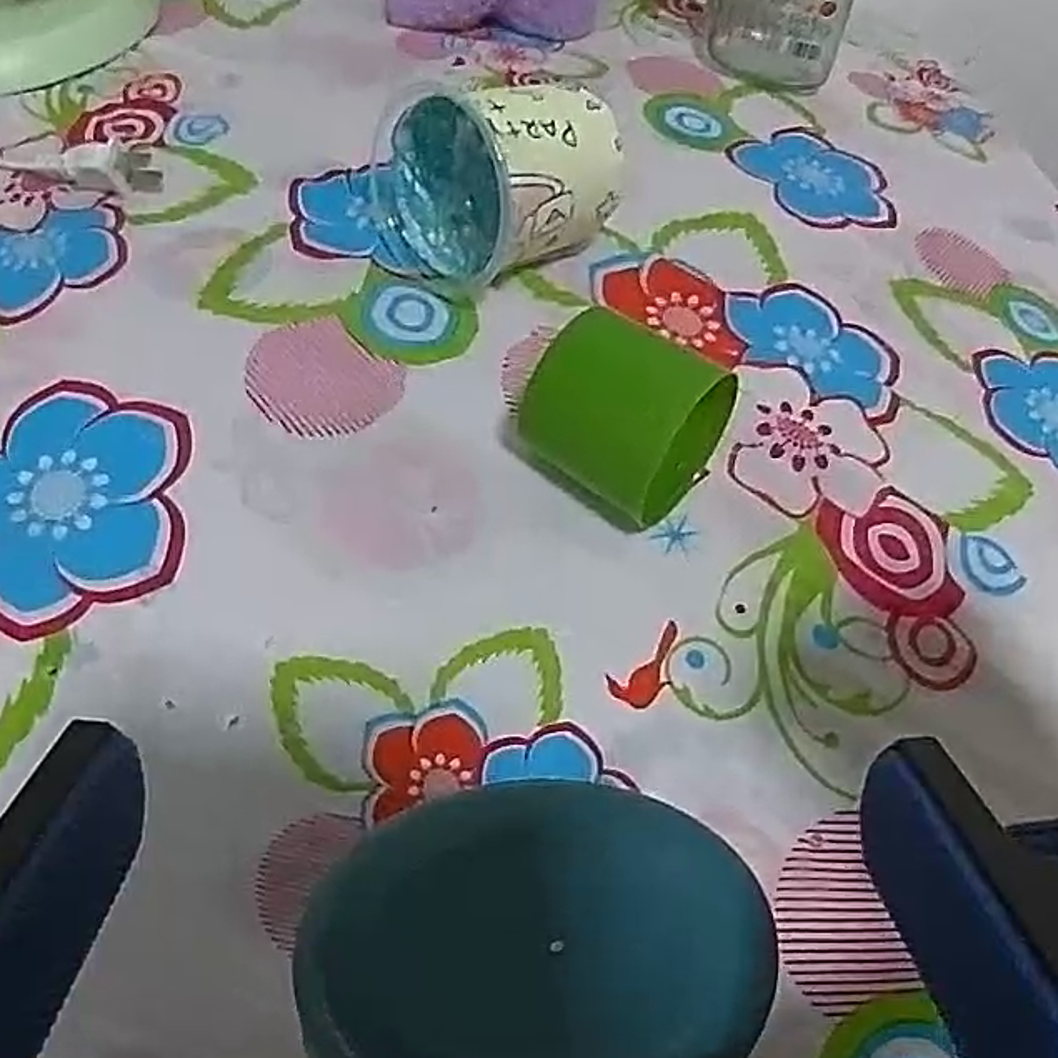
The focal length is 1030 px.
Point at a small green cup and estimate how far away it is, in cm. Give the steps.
Pixel: (618, 410)
Opposite edges: (578, 491), (666, 339)
Span in the image = sqrt((666 - 578)**2 + (491 - 339)**2) = 176 px
Physical span ~ 5.1 cm
Distance = focal length * physical span / span in the image = 1030 * 5.1 / 176 = 29.8 cm
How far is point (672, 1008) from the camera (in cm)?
11.1
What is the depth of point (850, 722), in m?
0.268
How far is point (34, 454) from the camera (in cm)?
29.7
